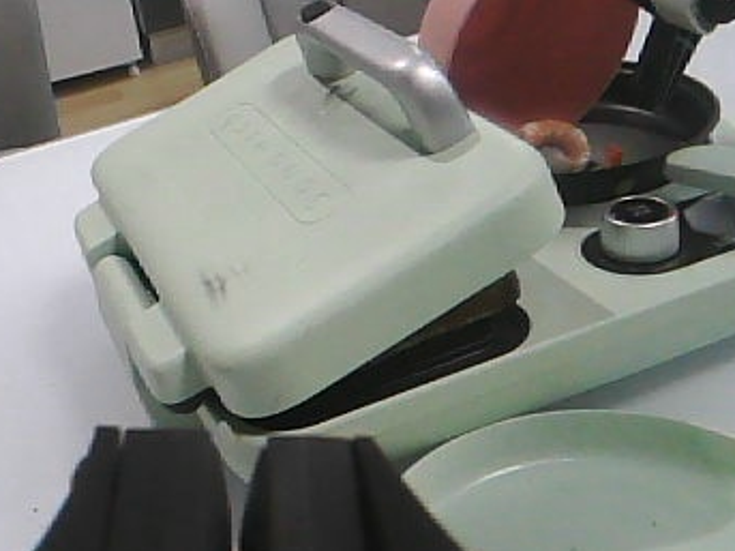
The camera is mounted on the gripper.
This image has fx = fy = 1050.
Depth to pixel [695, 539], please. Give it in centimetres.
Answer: 42.7
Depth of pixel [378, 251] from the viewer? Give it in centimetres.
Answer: 41.8
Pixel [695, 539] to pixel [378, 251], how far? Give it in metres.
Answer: 0.164
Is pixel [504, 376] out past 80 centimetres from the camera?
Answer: no
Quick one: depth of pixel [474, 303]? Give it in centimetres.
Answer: 45.2
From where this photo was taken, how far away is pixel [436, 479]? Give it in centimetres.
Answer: 45.1
